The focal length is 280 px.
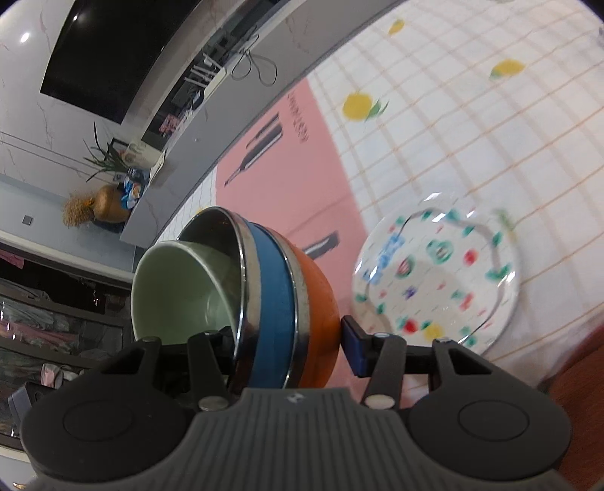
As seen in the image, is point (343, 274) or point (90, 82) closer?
point (343, 274)

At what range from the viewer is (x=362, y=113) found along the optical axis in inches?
13.85

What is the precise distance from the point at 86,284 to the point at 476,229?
11.274ft

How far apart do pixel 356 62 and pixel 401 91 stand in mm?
142

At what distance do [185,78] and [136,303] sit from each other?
1.740 meters

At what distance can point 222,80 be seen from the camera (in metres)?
1.293

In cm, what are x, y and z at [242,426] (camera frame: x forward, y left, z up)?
(4.8, 1.1, -3.4)

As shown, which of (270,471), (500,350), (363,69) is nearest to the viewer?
(270,471)

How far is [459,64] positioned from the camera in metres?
0.252

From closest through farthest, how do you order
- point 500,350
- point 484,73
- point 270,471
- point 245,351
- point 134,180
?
point 270,471 → point 245,351 → point 500,350 → point 484,73 → point 134,180

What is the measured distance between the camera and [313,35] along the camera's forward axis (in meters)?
1.138

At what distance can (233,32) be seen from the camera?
1.255 m

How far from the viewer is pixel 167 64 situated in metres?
1.316

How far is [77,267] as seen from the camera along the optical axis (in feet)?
6.574

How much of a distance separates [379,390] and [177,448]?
0.048 metres

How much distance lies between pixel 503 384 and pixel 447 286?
0.164 meters

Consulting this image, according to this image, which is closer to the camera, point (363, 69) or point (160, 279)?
point (160, 279)

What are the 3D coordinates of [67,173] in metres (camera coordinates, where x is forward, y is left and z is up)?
(1.700, 1.910, 0.673)

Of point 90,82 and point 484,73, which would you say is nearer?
point 484,73

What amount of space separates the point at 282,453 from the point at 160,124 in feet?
7.042

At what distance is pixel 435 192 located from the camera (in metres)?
0.253

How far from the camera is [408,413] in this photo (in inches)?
2.03

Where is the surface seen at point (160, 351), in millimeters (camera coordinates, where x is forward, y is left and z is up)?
(81, 45, -32)
